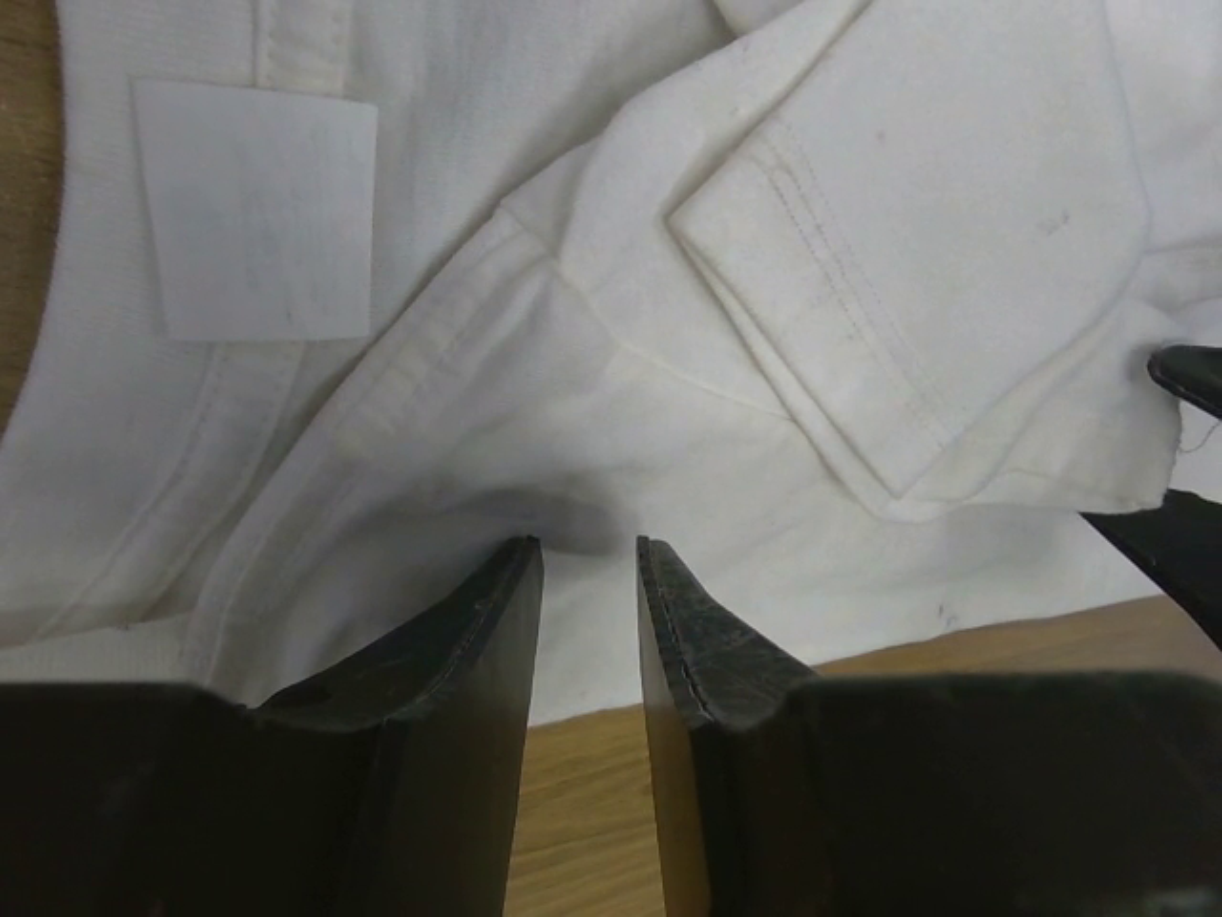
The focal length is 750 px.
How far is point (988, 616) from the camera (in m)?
0.283
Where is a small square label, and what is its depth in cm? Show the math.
Pixel: (256, 172)
Endpoints: (255, 90), (255, 341)
Size in the image = 341 − 90 = 251 px
Actual size ≈ 3.1 cm
Depth = focal length × actual size ÷ size in the image = 750 × 3.1 ÷ 251 = 9.3 cm
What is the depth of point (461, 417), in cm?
12.0
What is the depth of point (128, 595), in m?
0.110
